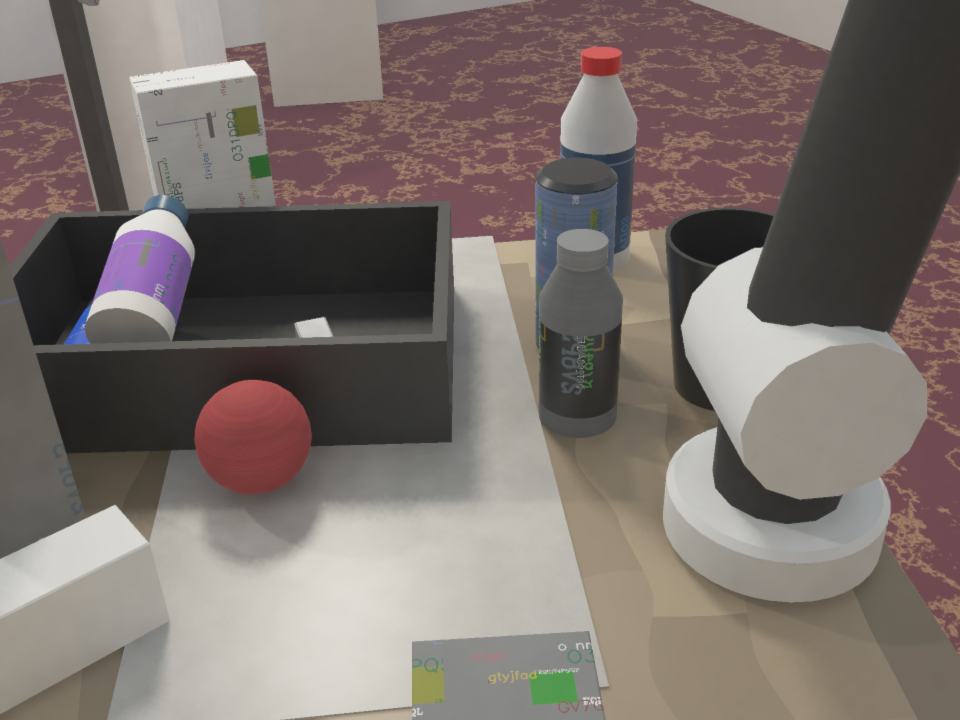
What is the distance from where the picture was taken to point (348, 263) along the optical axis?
80.2 cm

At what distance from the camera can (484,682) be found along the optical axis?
412 mm

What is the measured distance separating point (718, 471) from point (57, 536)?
337mm

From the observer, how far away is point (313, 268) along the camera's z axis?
0.804 meters

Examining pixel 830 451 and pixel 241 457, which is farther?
pixel 241 457

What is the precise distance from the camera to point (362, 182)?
2727 mm

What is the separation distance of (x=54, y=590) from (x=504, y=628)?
21.5 cm

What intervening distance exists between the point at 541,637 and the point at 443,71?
128.20 inches

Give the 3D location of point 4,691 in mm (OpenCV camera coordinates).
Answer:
(-221, 154, 485)

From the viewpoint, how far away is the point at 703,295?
542 millimetres

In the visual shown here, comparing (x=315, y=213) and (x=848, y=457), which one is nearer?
(x=848, y=457)

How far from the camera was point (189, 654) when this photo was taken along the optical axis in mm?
517

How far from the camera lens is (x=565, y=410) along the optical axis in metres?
0.648

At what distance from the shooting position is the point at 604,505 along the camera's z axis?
1.982 ft

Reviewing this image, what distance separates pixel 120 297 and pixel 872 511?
449 mm

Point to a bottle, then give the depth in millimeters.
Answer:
(144, 277), 650 millimeters

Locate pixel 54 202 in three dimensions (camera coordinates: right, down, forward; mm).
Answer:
(-1089, -403, 2671)

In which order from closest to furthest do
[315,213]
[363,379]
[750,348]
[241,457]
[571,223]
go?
[750,348]
[241,457]
[363,379]
[571,223]
[315,213]
